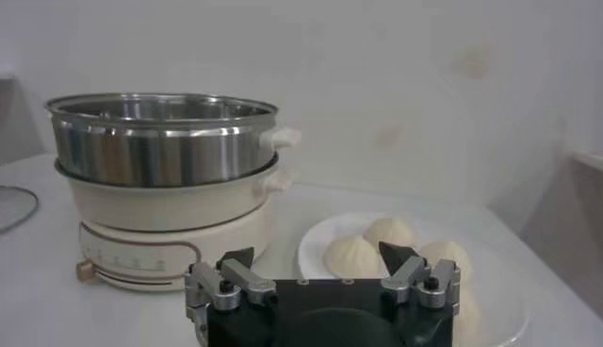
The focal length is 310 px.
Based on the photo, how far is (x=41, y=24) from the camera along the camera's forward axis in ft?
2.498

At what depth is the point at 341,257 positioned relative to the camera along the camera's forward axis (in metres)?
0.452

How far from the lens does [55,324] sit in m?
0.342

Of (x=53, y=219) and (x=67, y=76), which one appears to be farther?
(x=67, y=76)

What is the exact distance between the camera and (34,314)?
0.353m

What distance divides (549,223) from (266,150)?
2.347 feet

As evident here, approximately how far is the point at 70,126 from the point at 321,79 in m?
0.514

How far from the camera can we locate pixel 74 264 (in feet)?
1.417

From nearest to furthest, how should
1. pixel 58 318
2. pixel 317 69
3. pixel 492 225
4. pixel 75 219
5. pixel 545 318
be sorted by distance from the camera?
pixel 58 318 < pixel 545 318 < pixel 75 219 < pixel 492 225 < pixel 317 69

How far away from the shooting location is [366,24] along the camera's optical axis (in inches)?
26.16

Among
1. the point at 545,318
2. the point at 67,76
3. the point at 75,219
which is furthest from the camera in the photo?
the point at 67,76

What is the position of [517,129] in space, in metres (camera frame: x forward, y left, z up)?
(0.676, -0.464, 0.104)

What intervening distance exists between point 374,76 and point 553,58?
0.356m

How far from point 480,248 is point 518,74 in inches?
15.30

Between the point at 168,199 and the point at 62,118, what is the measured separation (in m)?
0.133

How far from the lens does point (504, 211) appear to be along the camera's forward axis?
0.736 meters

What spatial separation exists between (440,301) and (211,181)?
274 millimetres

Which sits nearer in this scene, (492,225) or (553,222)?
(492,225)

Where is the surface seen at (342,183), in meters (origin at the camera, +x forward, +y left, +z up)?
(0.773, -0.092, -0.015)

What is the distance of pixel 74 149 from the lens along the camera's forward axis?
324mm

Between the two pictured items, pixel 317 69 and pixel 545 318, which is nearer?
pixel 545 318

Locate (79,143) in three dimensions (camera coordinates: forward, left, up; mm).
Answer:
(318, 231, 34)

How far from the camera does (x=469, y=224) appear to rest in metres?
0.632
